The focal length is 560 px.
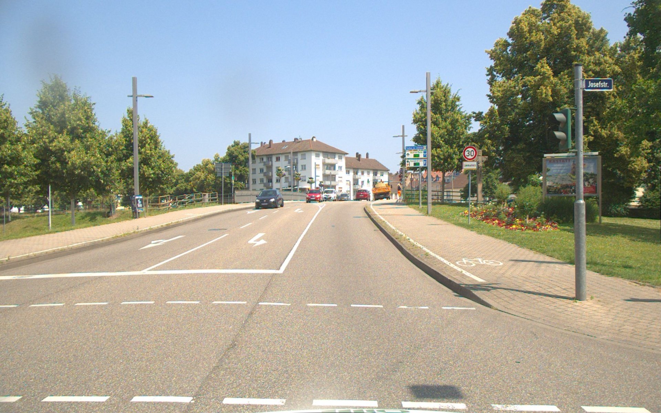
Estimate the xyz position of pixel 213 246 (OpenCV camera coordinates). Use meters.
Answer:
(-3.85, 1.29, 17.48)

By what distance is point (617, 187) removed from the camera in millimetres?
43990

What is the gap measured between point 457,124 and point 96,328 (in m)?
38.1

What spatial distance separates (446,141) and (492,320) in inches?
1418

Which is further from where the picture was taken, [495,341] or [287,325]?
[287,325]

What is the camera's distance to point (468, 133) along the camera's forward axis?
42.0 metres

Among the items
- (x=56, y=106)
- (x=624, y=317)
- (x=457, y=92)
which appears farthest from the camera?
(x=457, y=92)

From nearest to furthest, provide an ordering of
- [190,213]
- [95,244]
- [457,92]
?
[95,244], [190,213], [457,92]

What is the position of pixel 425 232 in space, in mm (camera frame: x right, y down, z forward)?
(3319, 1055, 20718)

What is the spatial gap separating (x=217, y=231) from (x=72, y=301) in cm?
1456

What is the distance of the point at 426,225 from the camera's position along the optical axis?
936 inches

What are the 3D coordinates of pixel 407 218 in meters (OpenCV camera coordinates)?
(3.65, 0.74, 28.26)

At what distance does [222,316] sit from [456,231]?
1431 cm

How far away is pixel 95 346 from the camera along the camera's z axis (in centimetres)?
620

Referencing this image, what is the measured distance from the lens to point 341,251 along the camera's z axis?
16232 mm

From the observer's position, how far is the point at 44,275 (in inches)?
489

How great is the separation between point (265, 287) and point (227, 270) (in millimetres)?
2461

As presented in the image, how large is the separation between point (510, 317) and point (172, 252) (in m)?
11.2

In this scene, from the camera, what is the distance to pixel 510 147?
144ft

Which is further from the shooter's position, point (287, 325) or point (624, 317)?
point (624, 317)

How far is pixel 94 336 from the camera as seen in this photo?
6.66 meters

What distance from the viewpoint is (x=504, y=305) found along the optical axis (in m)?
8.55

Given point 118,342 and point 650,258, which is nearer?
point 118,342
